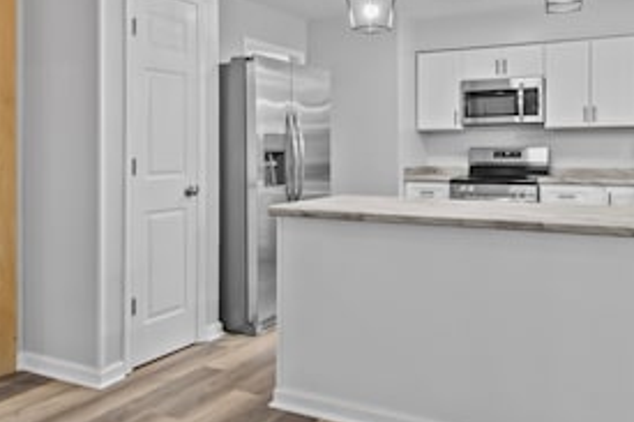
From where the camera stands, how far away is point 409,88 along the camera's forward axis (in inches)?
236

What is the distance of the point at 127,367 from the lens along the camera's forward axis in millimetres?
3546

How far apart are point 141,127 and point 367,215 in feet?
5.01

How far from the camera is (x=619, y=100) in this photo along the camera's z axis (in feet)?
16.6

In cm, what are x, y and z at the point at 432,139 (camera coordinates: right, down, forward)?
(117, -74, 629)

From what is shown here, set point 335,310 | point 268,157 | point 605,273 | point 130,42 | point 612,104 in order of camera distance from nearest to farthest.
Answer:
point 605,273
point 335,310
point 130,42
point 268,157
point 612,104

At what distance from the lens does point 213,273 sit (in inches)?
163

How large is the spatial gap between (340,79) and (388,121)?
0.66 m

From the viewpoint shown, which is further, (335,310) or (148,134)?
(148,134)

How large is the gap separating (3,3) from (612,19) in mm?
4516

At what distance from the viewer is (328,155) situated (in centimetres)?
489

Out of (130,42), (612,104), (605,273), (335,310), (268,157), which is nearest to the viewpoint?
(605,273)

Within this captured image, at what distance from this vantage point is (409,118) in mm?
6050

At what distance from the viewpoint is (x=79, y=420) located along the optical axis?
302cm

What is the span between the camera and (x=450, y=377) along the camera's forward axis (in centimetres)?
256

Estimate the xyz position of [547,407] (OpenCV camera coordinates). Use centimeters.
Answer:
(84, 68, 236)

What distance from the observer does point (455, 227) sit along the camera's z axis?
2443 millimetres

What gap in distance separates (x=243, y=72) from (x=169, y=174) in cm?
86

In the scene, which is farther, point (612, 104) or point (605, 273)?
point (612, 104)

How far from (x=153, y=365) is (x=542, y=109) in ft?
12.2

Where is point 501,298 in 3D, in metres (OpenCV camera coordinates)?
(0.69, 0.31, 2.40)

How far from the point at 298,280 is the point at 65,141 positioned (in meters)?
1.47
